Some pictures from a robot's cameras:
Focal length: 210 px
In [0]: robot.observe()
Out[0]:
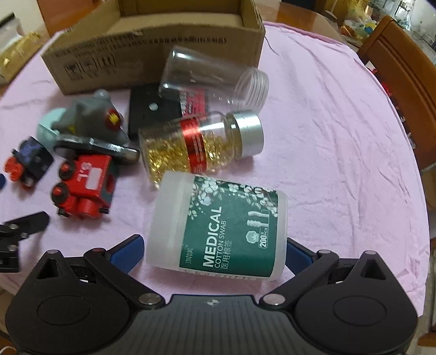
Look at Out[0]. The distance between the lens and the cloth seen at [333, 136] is 0.220 meters.
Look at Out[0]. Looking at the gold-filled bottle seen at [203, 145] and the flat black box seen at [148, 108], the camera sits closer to the gold-filled bottle.
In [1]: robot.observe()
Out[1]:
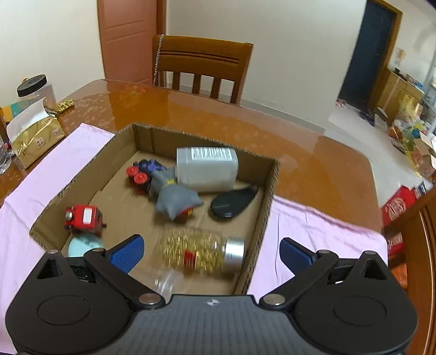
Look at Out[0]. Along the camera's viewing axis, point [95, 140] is 0.150 meters out.
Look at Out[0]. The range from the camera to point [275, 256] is 0.116 meters.
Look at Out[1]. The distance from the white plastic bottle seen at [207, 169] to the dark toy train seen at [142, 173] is 0.096 meters.
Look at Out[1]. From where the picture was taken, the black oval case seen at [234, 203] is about 0.298 meters away.
